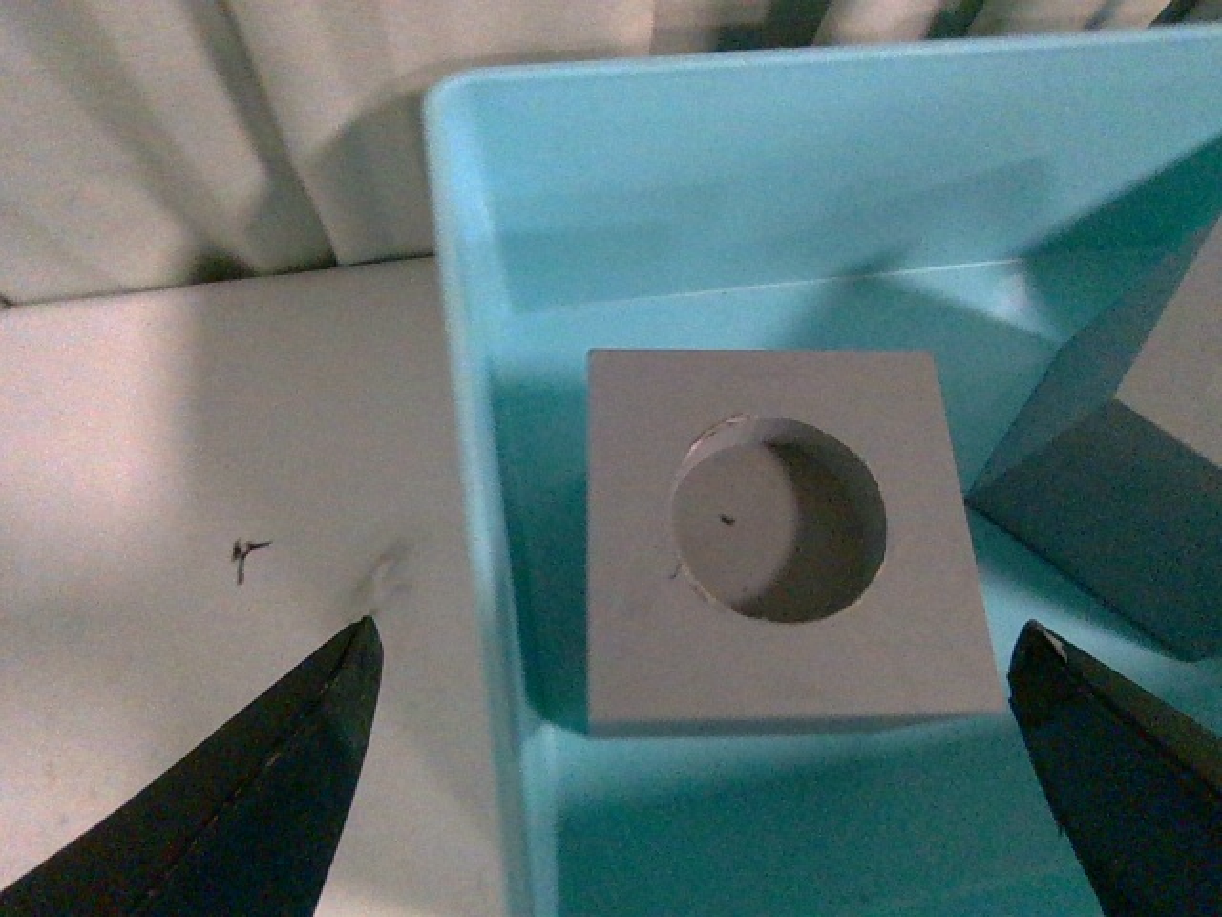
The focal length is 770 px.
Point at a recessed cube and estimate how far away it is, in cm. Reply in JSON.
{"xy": [783, 564], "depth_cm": 18.0}
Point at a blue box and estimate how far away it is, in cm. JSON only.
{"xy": [951, 199], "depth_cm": 27.9}
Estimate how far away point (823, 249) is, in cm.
29.1
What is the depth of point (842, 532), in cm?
18.3
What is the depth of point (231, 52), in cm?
20.1
